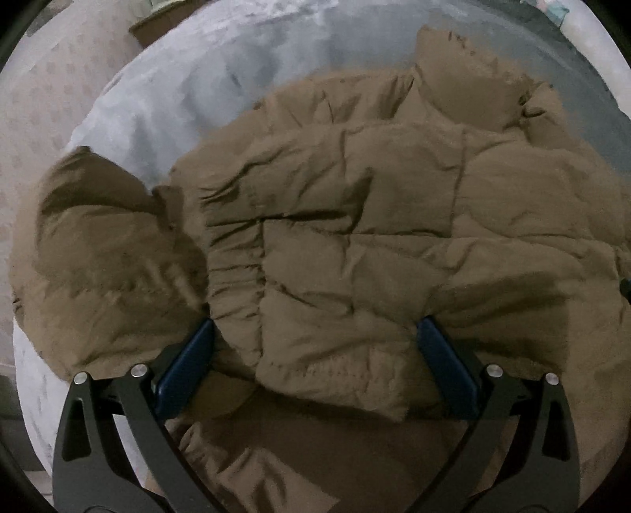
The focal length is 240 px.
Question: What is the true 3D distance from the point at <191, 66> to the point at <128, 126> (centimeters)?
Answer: around 14.1 cm

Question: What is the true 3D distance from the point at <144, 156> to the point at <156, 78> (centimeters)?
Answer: around 23.5 cm

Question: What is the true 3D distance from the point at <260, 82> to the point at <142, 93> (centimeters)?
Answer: around 24.5 cm

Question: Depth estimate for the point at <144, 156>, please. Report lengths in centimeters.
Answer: around 20.7 cm

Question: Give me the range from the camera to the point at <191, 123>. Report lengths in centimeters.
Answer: around 21.3 cm

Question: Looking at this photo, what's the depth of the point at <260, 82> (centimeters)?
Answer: around 22.2 cm

